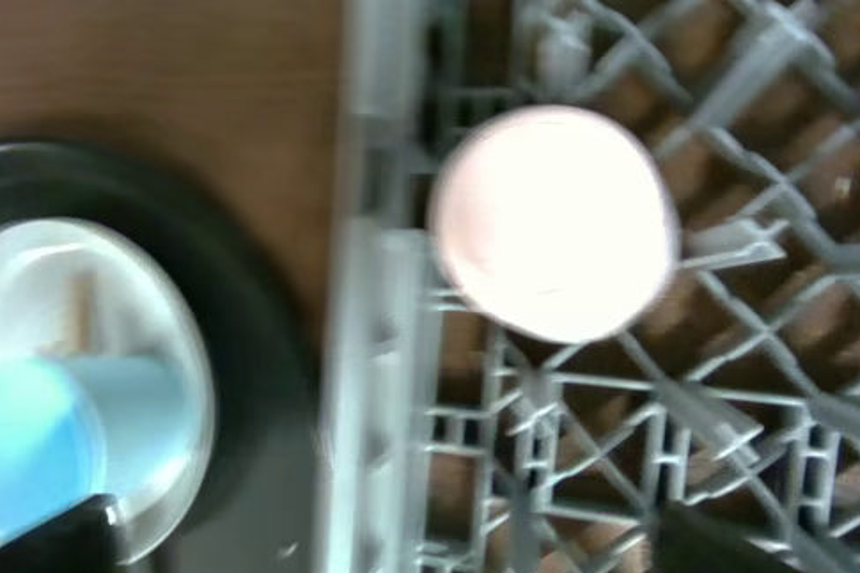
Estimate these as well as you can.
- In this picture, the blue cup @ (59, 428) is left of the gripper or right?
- I'm going with left.
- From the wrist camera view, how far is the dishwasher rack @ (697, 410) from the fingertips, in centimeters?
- About 12.6 centimeters from the dishwasher rack @ (697, 410).
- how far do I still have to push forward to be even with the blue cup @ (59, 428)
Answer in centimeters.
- It's 11.5 centimeters.
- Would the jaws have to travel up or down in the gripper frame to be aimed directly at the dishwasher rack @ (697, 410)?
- It's down in the gripper's frame.
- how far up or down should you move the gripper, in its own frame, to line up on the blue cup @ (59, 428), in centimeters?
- Go 6.3 centimeters down.
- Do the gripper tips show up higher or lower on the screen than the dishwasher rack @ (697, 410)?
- The gripper tips are lower in the picture.
